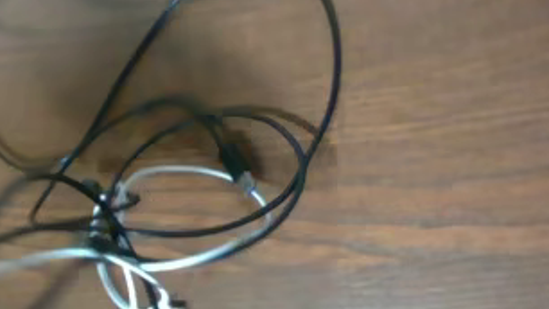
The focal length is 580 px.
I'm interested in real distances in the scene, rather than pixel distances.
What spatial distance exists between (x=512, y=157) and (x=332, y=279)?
13.2cm

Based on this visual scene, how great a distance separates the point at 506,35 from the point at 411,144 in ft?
0.284

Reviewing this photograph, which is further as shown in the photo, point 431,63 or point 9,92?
point 9,92

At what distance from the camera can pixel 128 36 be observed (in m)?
0.474

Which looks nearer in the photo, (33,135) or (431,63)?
(431,63)

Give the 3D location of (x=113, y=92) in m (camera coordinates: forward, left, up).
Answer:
(0.469, 0.132, 0.051)

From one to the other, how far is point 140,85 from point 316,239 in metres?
0.189

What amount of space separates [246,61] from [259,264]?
5.81 inches

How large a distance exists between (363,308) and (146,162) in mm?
195

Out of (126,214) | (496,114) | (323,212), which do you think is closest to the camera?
(496,114)

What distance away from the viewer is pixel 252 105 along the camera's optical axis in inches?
16.75

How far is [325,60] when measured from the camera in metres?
0.411

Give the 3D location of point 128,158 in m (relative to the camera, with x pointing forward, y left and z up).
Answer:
(0.455, 0.117, -0.004)

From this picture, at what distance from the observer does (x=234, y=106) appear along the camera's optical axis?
1.410 feet

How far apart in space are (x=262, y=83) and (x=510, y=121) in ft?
0.540

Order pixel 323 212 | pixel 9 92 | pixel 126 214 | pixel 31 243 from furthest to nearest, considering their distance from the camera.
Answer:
pixel 9 92 > pixel 31 243 > pixel 126 214 > pixel 323 212

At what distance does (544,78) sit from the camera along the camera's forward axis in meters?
0.362

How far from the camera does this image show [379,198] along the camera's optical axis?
1.259ft

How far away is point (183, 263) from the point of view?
0.423 metres

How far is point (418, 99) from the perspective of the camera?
38.6 cm

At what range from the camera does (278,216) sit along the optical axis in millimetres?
404

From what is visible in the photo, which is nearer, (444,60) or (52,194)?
(444,60)

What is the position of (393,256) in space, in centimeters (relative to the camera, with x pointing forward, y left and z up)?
(37.5, -7.4, -6.4)
